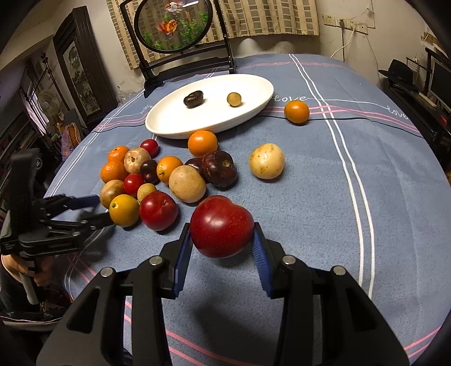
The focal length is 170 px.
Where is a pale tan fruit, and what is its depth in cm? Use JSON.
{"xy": [266, 161], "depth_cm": 16.4}
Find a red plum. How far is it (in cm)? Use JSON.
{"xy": [221, 226], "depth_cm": 9.9}
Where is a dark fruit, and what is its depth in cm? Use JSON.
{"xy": [194, 99], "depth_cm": 32.7}
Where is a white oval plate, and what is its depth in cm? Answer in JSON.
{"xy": [253, 110], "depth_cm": 22.8}
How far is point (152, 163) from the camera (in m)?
0.213
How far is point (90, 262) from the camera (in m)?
0.152
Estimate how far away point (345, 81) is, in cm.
29.7
